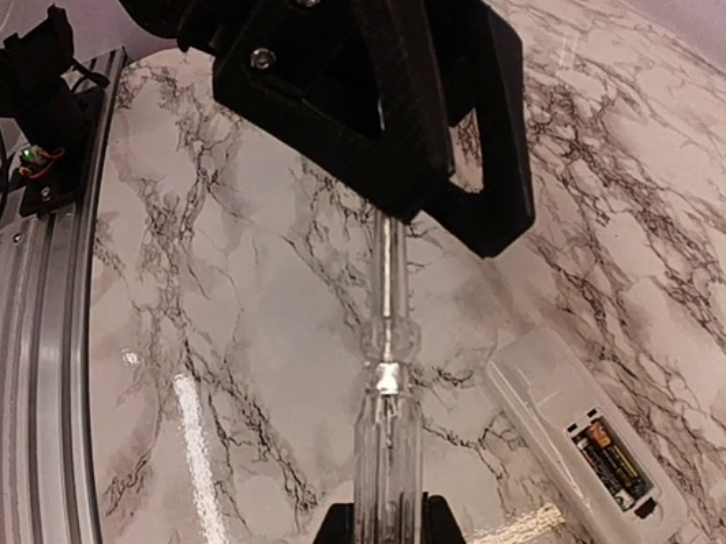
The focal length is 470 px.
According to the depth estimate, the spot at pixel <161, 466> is 22.2 centimeters from the camera.
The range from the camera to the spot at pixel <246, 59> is 11.3 centimeters.
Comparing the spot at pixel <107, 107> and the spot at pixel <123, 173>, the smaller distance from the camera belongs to the spot at pixel <123, 173>.
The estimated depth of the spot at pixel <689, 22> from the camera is 47.6 centimeters.
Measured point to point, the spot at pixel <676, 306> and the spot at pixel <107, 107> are 55.6 centimeters apart.
